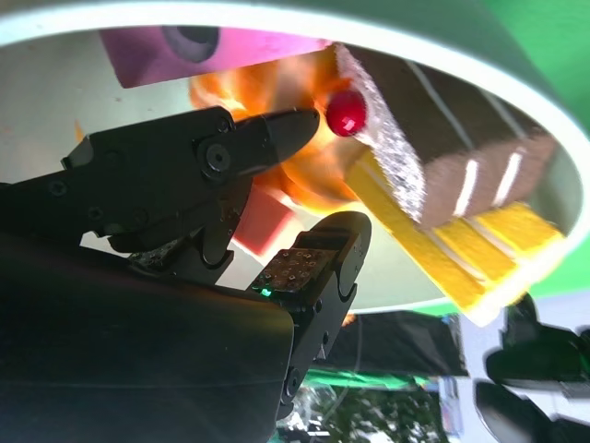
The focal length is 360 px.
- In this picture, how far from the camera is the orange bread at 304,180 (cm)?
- 16.0 centimeters.
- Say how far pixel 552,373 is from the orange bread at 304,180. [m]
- 0.213 meters.
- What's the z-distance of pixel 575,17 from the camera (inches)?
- 5.6 inches.
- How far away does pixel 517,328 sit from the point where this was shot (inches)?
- 10.1 inches.
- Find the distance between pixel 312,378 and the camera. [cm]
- 87.9 centimeters.
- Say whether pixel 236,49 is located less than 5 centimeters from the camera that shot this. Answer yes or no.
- No.
